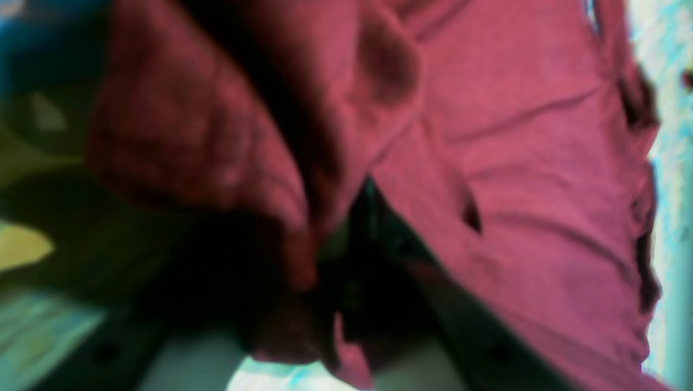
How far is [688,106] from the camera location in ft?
2.884

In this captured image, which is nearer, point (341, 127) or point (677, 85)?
point (341, 127)

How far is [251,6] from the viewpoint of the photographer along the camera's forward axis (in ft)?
0.283

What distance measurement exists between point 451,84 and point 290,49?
154 mm

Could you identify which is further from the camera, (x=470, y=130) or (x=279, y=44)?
(x=470, y=130)

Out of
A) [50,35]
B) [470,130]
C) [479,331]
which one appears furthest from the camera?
[470,130]

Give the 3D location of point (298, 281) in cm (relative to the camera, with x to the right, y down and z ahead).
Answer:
(-1.0, 1.8, 9.6)

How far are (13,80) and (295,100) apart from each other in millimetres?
57

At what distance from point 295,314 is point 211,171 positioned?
3.8cm

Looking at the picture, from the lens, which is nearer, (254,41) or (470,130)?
(254,41)

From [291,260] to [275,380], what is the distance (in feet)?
0.208

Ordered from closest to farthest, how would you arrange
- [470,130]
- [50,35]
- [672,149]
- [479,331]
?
1. [479,331]
2. [50,35]
3. [470,130]
4. [672,149]

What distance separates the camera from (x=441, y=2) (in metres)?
0.217

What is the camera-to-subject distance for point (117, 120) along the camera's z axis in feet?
0.268

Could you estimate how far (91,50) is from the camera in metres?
0.099

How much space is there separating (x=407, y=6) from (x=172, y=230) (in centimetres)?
14.7

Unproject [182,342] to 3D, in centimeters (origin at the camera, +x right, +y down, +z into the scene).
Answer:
(-2.5, 2.3, 6.9)

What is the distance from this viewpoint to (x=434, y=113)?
0.216 m

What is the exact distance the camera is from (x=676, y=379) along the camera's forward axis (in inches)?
34.20

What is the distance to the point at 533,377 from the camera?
0.205ft

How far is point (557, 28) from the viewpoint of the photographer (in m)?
0.312

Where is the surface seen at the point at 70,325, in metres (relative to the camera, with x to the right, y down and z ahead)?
(-0.060, 0.028, 0.094)

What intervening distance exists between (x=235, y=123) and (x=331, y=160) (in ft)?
0.066
